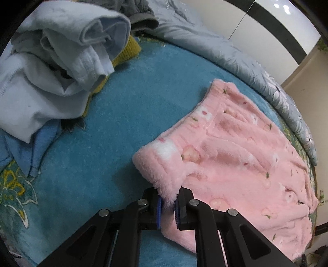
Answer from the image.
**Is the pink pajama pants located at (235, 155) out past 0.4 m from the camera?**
nope

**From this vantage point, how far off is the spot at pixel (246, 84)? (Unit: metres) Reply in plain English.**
That's 0.406 m.

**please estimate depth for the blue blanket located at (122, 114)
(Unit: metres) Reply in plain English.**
0.173 m from the camera.

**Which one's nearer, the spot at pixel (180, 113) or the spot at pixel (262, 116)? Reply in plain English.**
I'd say the spot at pixel (180, 113).

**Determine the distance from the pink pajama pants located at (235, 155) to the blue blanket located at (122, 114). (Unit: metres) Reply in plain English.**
Close to 0.178 m.

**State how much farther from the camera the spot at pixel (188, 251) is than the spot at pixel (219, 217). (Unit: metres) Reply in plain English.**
Looks like 0.045 m.

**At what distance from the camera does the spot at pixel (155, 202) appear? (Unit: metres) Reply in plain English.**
Around 0.081 m.

